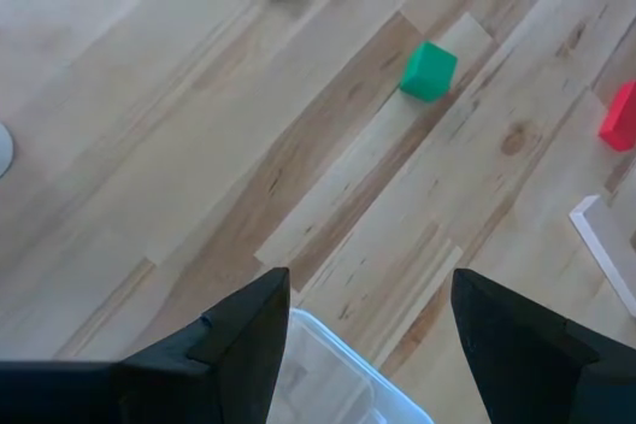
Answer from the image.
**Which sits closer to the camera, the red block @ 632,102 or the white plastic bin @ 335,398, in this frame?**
the white plastic bin

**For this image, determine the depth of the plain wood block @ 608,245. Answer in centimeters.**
around 35.3 centimeters

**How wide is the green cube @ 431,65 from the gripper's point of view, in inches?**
around 1.4 inches

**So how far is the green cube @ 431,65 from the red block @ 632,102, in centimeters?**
around 21.7 centimeters

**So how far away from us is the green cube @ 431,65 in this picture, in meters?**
around 0.299 meters

